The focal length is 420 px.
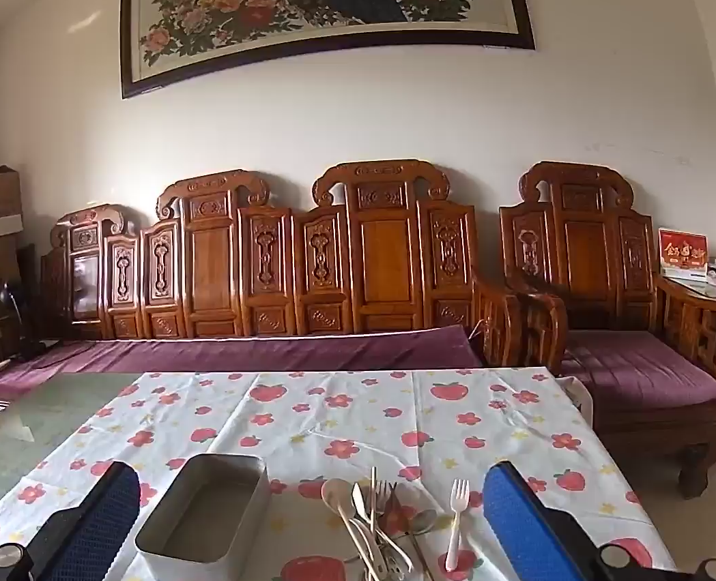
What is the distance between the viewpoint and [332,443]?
66.6 centimetres

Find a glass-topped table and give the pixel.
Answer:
[41, 403]

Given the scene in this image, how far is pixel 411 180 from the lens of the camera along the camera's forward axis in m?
1.560

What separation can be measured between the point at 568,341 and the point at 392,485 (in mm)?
1029

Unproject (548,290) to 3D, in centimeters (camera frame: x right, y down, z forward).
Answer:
(73.0, -2.1, 149.8)

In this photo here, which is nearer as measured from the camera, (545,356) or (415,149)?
(545,356)

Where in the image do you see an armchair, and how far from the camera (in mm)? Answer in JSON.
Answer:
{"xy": [628, 341], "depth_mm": 1280}

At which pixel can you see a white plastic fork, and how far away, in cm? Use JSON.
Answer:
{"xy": [456, 522], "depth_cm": 45.9}

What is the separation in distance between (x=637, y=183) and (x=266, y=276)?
1.631 metres

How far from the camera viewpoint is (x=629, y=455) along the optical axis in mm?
940

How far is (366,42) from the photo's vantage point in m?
1.486

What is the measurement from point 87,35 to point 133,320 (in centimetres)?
157.2

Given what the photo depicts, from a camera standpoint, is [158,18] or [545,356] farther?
[158,18]

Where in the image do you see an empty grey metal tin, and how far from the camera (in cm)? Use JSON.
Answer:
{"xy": [203, 520], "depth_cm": 47.4}

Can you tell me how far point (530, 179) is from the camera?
151.5cm

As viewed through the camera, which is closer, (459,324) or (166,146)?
(459,324)

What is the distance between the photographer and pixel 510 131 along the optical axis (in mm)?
1525

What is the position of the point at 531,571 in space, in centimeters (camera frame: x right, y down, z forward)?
(4.3, 6.4, 7.7)

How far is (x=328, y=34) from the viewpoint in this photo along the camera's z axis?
1492 mm

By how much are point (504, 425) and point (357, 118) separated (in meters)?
1.308

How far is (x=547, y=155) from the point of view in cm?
152.3
